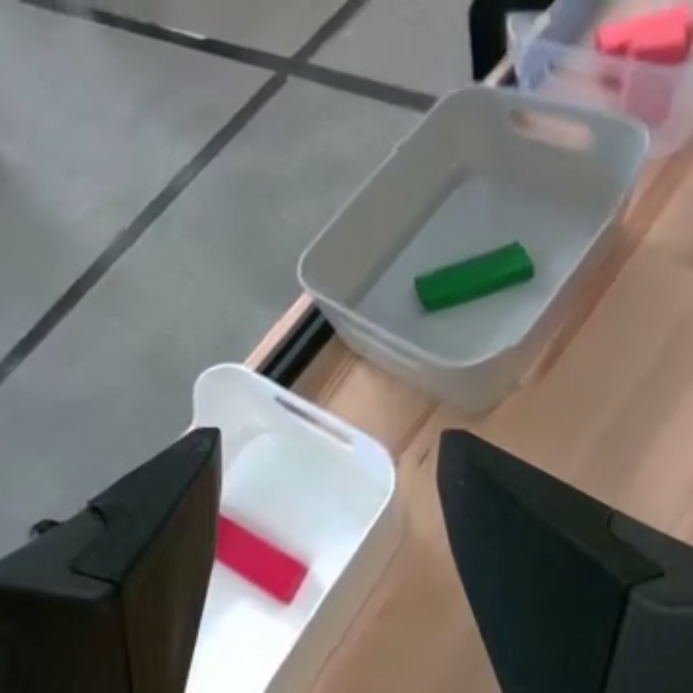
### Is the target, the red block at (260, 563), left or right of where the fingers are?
left

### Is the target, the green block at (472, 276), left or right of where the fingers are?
right

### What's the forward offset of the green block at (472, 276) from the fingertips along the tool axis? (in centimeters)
32

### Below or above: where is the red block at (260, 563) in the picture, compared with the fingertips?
below

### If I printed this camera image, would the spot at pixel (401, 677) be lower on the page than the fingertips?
yes

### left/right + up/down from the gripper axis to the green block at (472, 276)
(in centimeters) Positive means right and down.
(12, 4)

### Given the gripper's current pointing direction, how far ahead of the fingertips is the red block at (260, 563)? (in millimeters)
212

